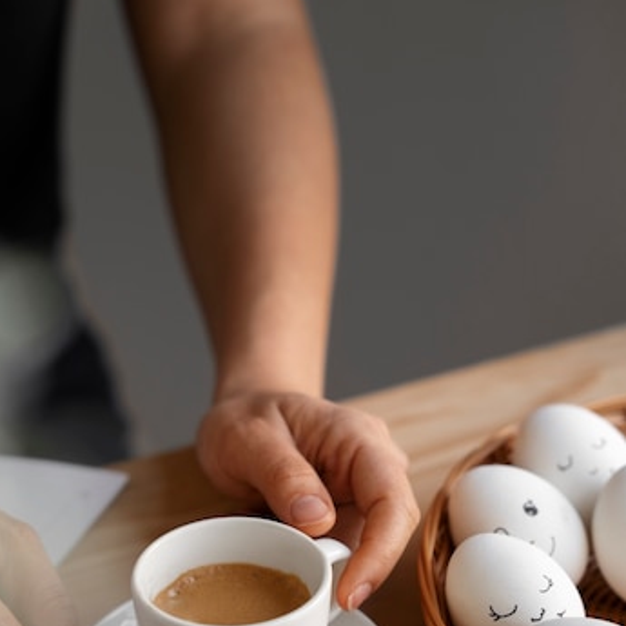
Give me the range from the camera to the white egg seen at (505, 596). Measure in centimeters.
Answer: around 74.2 cm
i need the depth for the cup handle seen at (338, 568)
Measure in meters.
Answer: around 0.785 m
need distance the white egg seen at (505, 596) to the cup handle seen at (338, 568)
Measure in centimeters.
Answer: around 7.6 cm
